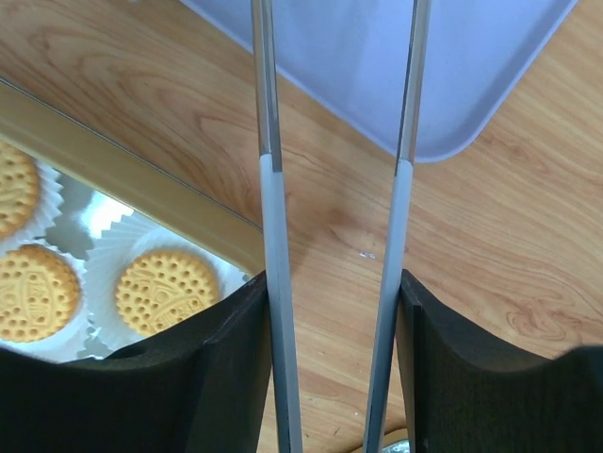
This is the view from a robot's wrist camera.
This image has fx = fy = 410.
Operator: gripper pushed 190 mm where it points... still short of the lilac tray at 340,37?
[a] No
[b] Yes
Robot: [a]
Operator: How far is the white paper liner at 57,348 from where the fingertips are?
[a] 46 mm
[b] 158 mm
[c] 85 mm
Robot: [b]
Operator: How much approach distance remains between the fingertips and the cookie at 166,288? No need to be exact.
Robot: 23 mm.
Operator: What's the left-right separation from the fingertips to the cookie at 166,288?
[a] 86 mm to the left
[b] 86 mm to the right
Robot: [a]
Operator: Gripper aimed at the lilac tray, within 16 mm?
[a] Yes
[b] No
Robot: [b]
